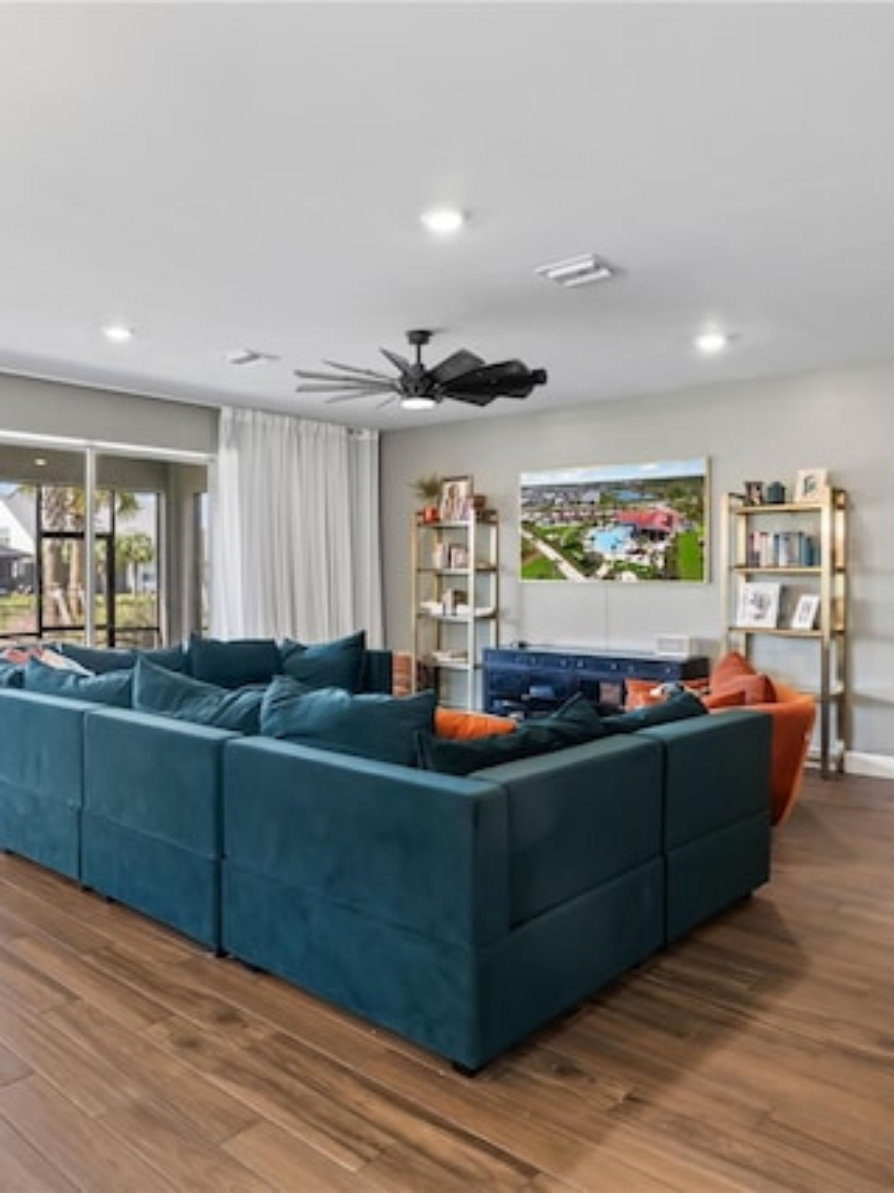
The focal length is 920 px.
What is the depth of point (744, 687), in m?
4.488
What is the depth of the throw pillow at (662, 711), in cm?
341.8
